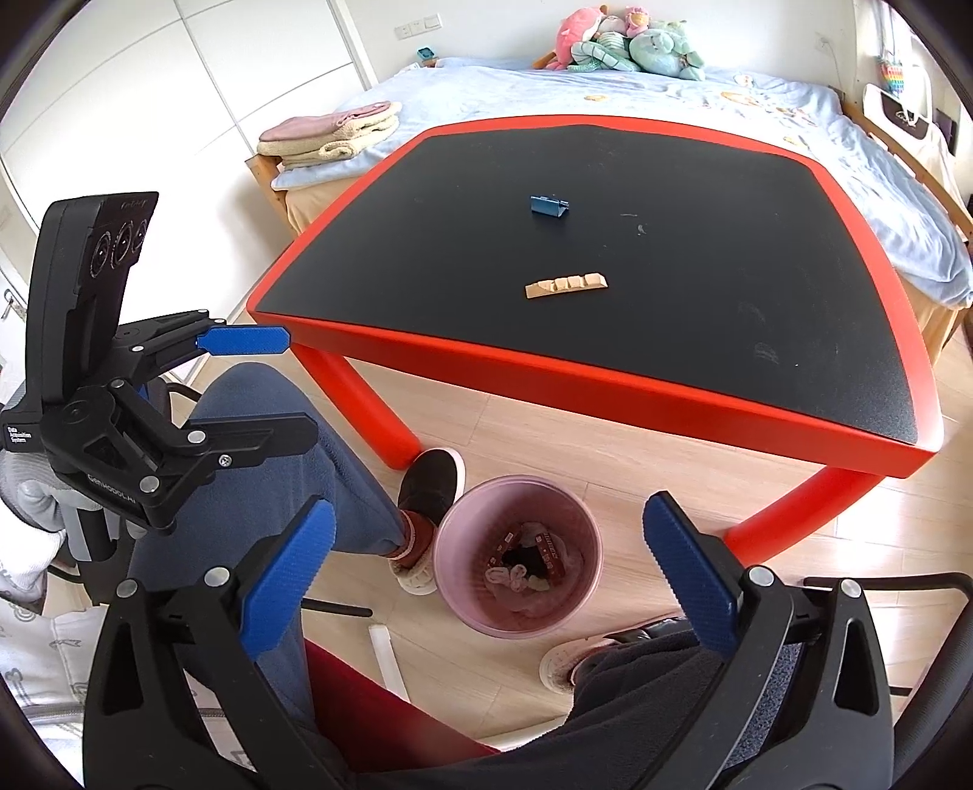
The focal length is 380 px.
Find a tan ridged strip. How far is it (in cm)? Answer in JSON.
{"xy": [567, 286], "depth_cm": 26.1}
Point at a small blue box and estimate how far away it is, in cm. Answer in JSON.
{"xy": [549, 207], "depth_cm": 31.9}
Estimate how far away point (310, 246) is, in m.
0.416
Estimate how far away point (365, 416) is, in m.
0.604
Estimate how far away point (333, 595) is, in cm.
62.9
